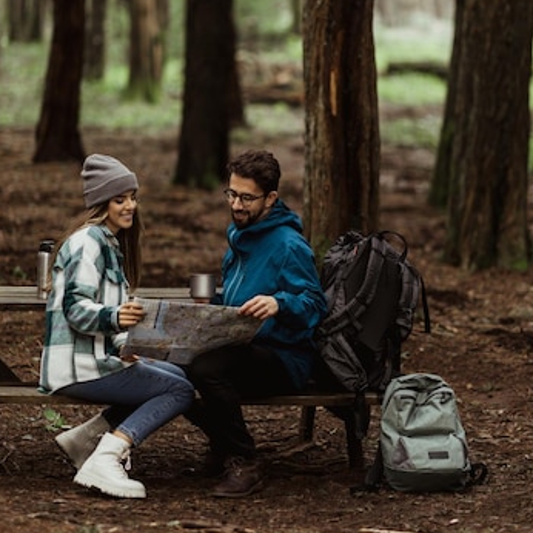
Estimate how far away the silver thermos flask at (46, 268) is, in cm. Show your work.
Endpoints: (47, 239), (40, 298)
True size ~ 25.3 cm
Size in pixels = sqrt((47 - 40)**2 + (298 - 239)**2) = 59 px
Focal length ~ 1510 px
Distance = focal length * true size / size in pixels = 1510 * 25.3 / 59 = 647.5 cm
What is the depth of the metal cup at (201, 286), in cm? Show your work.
Endpoints: (203, 272), (203, 303)
True size ~ 12.5 cm
Size in pixels = 303 - 272 = 31 px
Distance = focal length * true size / size in pixels = 1510 * 12.5 / 31 = 608.9 cm
